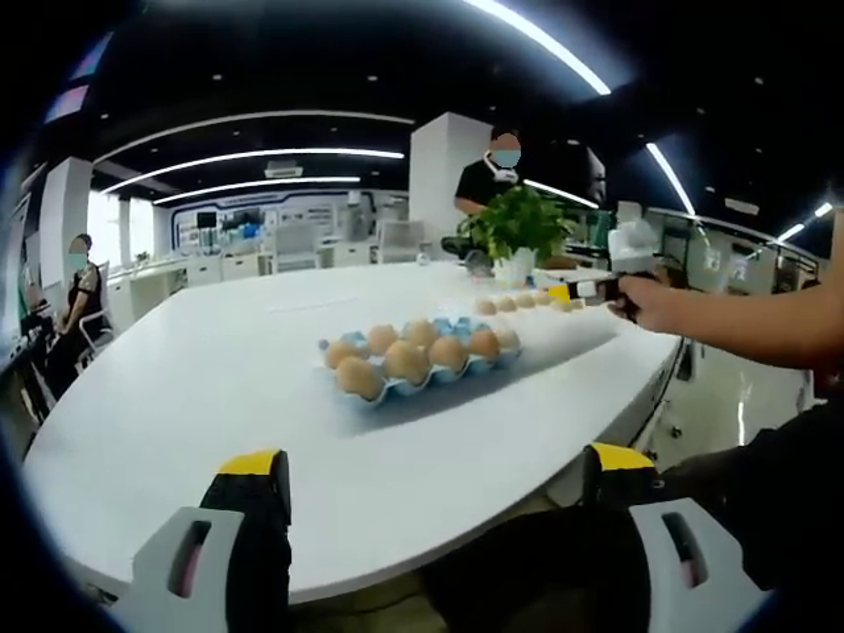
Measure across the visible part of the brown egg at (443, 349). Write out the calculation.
Real size ~ 4.2 cm
Opposite edges: (431, 345), (467, 357)
Apparent size = sqrt((467 - 431)**2 + (357 - 345)**2) = 38 px
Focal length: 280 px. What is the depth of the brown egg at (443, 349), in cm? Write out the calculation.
Distance from the camera = focal length * real size / apparent size = 280 * 4.2 / 38 = 30.9 cm
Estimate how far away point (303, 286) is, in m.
0.820
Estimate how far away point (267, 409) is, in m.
0.260
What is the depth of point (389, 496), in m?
0.178
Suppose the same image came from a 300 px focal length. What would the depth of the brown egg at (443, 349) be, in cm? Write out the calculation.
Distance from the camera = focal length * real size / apparent size = 300 * 4.2 / 38 = 33.2 cm
